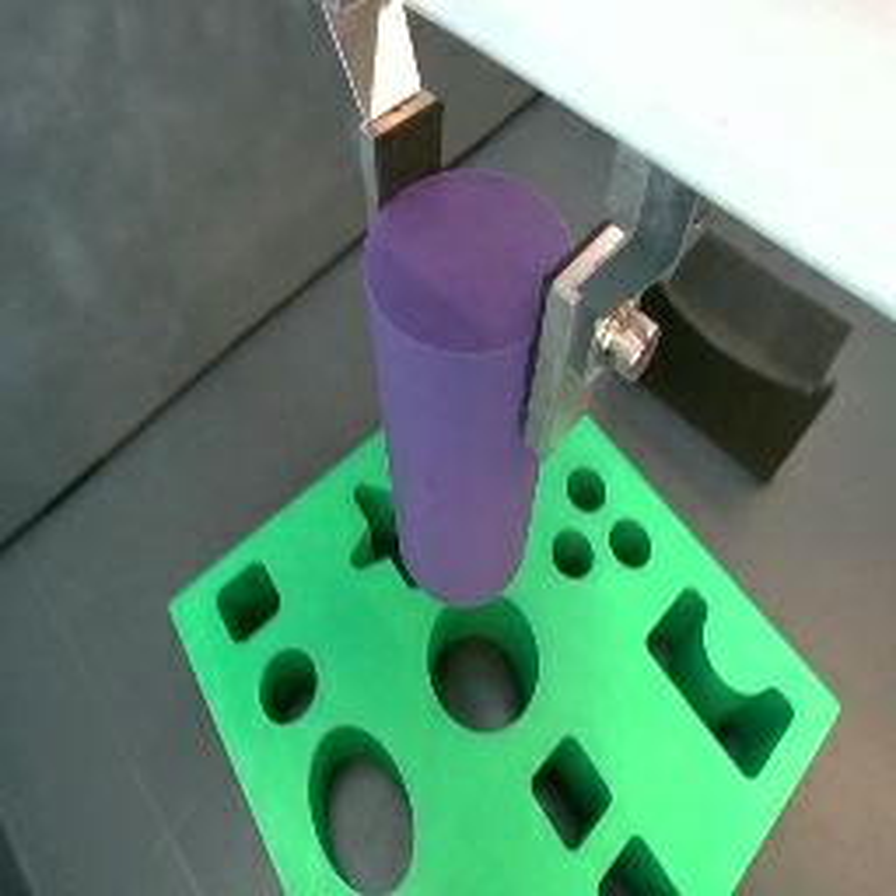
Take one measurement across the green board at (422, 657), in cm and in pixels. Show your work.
Physical size ~ 28.9 cm
Edges: (190, 657), (796, 657)
Apparent size = 796 - 190 = 606 px
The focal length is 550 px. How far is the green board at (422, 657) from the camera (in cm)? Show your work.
Distance from the camera = focal length * physical size / apparent size = 550 * 28.9 / 606 = 26.2 cm
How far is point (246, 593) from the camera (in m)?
0.288
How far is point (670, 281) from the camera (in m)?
0.431
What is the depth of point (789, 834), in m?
0.272
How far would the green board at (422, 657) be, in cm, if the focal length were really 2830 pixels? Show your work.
Distance from the camera = focal length * physical size / apparent size = 2830 * 28.9 / 606 = 135.0 cm
